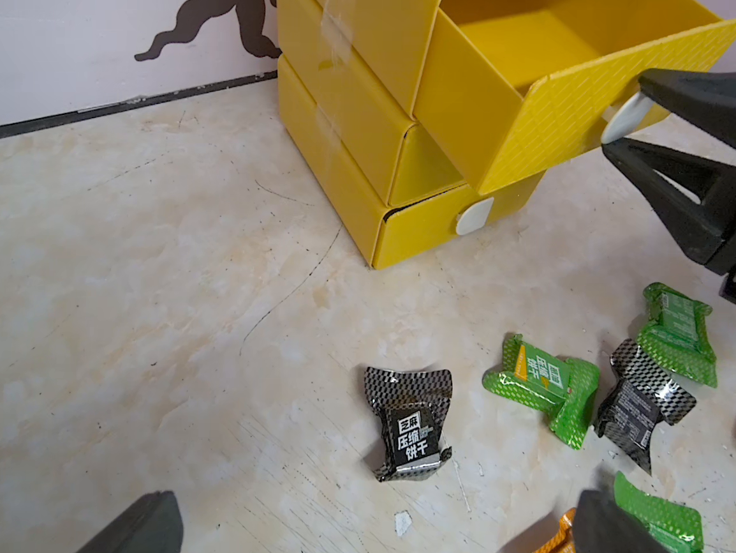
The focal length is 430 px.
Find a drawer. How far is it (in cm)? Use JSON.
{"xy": [410, 172], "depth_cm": 28.9}
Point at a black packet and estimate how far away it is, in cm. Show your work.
Pixel: (410, 396)
Opposite edges: (407, 372), (407, 479)
Size in the image = 479 - 372 = 107 px
Physical size ≈ 7.2 cm
Distance = focal length · physical size / size in the image = 430 · 7.2 / 107 = 28.9 cm
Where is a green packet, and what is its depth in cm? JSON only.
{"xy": [546, 382], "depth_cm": 32.8}
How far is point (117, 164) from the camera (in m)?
0.399
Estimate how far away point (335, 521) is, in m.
0.274
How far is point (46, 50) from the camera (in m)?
0.409
